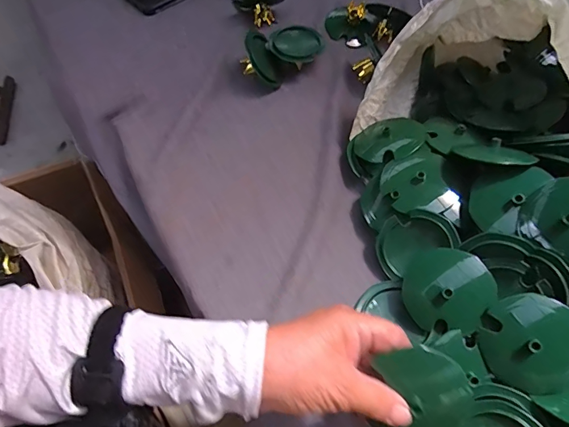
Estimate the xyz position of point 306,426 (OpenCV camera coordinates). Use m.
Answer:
(0.018, 0.179, 0.344)

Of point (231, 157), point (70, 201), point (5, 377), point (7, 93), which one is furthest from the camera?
point (7, 93)

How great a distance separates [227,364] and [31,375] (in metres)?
0.125

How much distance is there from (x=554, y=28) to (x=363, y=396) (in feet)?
1.233

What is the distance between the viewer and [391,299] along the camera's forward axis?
39.5cm

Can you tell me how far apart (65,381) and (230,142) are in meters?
0.315

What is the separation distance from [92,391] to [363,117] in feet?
1.245

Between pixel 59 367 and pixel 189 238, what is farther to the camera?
pixel 189 238

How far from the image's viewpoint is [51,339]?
265 mm

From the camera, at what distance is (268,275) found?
409 millimetres

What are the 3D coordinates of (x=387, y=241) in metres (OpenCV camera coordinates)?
(0.101, 0.028, 0.404)

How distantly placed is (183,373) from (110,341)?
0.053m

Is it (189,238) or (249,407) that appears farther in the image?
(189,238)

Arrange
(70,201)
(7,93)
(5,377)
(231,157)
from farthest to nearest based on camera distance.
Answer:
1. (7,93)
2. (70,201)
3. (231,157)
4. (5,377)

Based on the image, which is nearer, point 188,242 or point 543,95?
point 188,242

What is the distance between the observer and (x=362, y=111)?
47.7cm

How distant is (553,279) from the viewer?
1.109 feet

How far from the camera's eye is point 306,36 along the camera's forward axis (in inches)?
21.59

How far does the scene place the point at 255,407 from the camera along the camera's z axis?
0.270 meters

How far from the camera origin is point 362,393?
0.883 feet

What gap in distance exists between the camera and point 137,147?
480 millimetres

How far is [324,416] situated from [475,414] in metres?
0.122

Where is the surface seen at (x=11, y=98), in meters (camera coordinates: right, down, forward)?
(-1.106, -0.466, 1.665)
